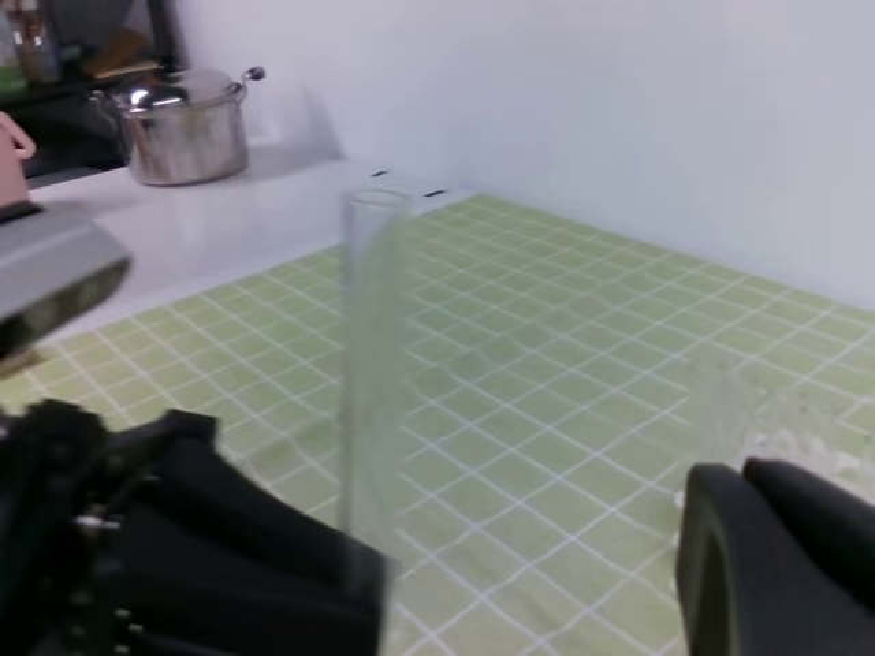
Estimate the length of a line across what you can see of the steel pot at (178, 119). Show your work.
Physical size ≈ 17.7 cm
Edge pixels: (179, 73), (181, 185)
Size in pixels = sqrt((181 - 179)^2 + (185 - 73)^2) = 112 px
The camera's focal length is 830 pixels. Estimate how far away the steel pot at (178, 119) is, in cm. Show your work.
Distance from the camera = focal length * physical size / size in pixels = 830 * 17.7 / 112 = 131.2 cm
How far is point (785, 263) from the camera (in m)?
0.840
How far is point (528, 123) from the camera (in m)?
1.051
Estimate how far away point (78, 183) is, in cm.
136.1
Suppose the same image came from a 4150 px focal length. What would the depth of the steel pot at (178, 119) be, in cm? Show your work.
Distance from the camera = focal length * physical size / size in pixels = 4150 * 17.7 / 112 = 655.8 cm
